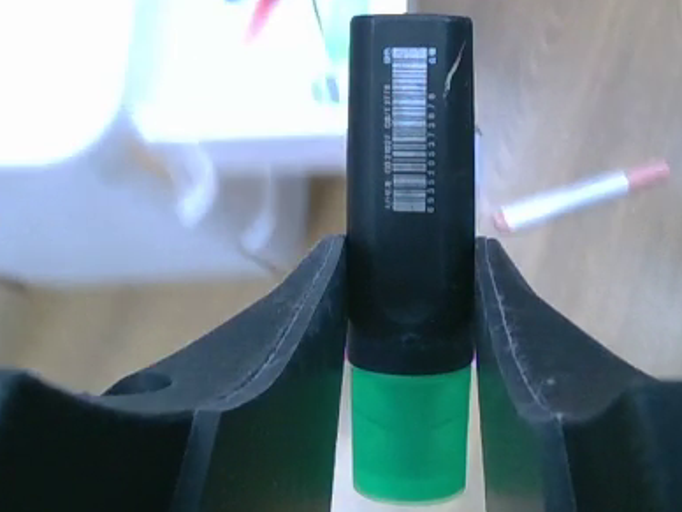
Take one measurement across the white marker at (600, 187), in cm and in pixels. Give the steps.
Real size ≈ 12.4 cm
Endpoints: (494, 223), (666, 166)
Size in pixels = √((666 − 494)² + (223 − 166)²) = 181 px
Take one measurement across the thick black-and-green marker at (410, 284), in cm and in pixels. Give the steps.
Real size ≈ 9.5 cm
Endpoints: (410, 16), (410, 502)
Size in pixels = 502 − 16 = 486 px
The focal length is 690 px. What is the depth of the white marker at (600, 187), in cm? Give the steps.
Depth = focal length × real size / size in pixels = 690 × 12.4 / 181 = 47.3 cm
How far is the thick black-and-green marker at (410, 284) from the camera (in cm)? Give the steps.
Depth = focal length × real size / size in pixels = 690 × 9.5 / 486 = 13.5 cm
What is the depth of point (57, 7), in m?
0.257
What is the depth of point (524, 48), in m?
0.506
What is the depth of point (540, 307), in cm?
10.2
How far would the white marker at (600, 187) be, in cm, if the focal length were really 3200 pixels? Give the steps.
Depth = focal length × real size / size in pixels = 3200 × 12.4 / 181 = 219.2 cm
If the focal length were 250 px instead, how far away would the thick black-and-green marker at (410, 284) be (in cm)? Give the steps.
Depth = focal length × real size / size in pixels = 250 × 9.5 / 486 = 4.9 cm
